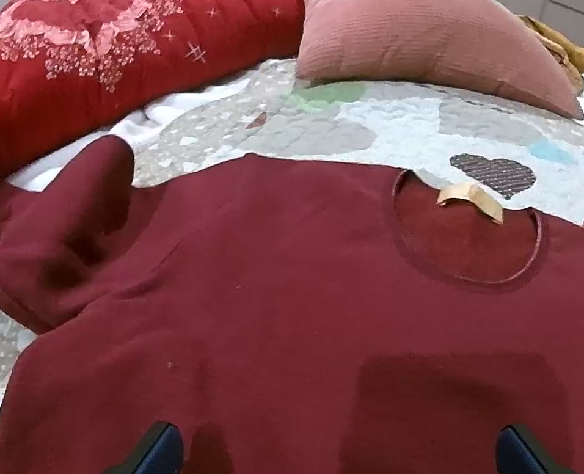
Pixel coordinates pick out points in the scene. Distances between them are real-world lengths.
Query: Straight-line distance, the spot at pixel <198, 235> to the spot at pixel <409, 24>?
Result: The vector from the spot at pixel <198, 235> to the spot at pixel <409, 24> has a length of 37.0 centimeters.
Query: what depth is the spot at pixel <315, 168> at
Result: Seen from the camera, the spot at pixel <315, 168> lies at a depth of 27.3 centimeters.
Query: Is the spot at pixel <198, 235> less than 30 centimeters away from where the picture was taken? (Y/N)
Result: Y
